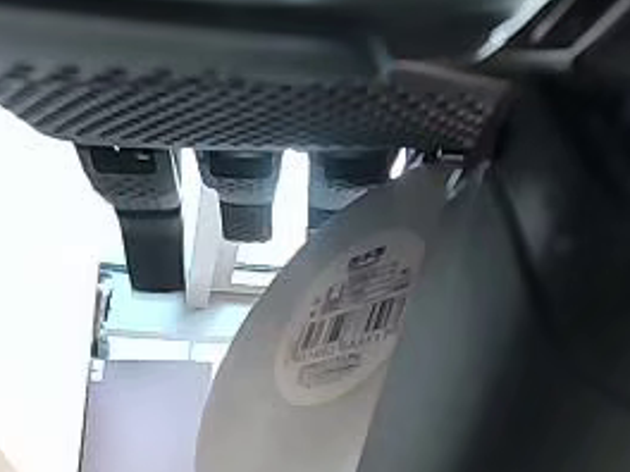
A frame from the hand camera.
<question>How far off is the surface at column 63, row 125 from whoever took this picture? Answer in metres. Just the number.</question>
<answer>0.087</answer>
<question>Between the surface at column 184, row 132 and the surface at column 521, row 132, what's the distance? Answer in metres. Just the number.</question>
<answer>0.047</answer>
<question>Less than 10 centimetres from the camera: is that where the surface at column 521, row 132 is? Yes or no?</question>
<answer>Yes</answer>
